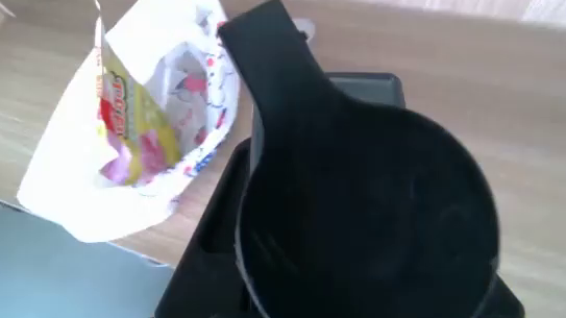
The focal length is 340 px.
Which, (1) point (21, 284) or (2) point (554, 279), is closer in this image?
(2) point (554, 279)

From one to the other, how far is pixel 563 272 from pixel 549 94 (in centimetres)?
22.7

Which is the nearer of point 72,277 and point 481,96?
point 481,96

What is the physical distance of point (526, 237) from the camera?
0.383 meters

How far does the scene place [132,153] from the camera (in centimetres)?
39.8

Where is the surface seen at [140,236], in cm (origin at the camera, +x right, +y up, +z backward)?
(-19.3, -10.4, -45.4)

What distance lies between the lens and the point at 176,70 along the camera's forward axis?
0.497 m

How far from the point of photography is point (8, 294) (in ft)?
3.635

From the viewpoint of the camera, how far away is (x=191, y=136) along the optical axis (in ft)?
1.662

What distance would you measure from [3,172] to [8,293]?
2.828 ft

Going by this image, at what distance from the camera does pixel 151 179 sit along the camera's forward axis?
41.2 cm

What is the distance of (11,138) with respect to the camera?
556 millimetres

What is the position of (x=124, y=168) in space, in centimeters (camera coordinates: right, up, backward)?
(-18.1, -1.1, -38.6)

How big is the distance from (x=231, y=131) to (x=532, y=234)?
0.398m

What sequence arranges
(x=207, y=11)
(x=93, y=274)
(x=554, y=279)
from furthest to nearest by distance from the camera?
(x=93, y=274) → (x=207, y=11) → (x=554, y=279)

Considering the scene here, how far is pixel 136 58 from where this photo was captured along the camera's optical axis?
0.473 meters

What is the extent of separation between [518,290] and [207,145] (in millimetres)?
400

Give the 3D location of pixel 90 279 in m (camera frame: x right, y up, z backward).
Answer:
(-0.628, -0.394, -1.088)

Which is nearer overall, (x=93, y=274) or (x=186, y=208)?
(x=186, y=208)

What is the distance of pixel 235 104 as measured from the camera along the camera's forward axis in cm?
51.2

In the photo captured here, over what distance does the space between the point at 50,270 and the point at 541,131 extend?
1370 millimetres

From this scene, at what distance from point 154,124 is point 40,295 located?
101.8 cm

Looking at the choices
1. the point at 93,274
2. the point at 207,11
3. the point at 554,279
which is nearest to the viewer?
the point at 554,279
